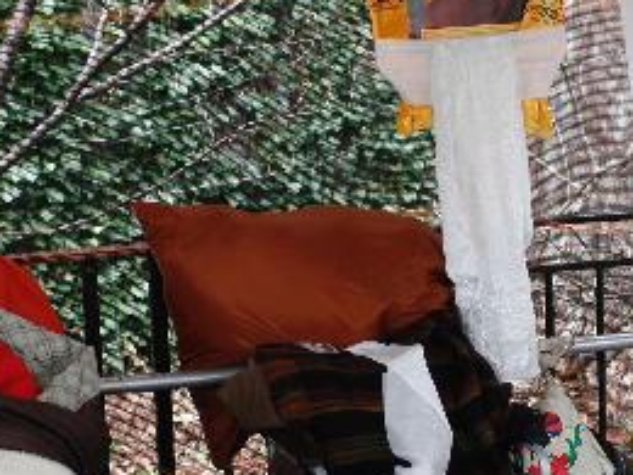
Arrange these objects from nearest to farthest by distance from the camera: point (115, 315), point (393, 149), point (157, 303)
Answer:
point (157, 303)
point (115, 315)
point (393, 149)

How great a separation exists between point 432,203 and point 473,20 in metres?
2.67

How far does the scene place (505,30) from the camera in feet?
8.54

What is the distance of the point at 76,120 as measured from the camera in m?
4.65

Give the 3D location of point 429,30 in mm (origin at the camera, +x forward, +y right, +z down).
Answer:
(2570, 225, -410)

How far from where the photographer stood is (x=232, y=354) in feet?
9.77

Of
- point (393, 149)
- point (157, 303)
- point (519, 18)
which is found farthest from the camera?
point (393, 149)

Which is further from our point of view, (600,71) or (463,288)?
(600,71)

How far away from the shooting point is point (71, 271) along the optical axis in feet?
15.2

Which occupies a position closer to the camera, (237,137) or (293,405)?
(293,405)

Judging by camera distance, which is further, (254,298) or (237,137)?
(237,137)

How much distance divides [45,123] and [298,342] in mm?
1938

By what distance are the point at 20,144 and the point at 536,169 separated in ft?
7.15

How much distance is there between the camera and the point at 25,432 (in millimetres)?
2529

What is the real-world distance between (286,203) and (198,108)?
527 mm

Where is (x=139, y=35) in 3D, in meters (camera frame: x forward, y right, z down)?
(4.75, -0.65, -0.74)

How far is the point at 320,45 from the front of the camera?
501cm

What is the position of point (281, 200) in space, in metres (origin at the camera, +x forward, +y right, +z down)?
(5.06, -0.14, -0.14)

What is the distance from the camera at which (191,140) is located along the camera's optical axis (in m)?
4.86

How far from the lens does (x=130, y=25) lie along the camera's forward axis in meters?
4.69

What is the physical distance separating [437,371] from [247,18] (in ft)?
8.07

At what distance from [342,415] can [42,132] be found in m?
2.28

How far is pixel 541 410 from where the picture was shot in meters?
2.97
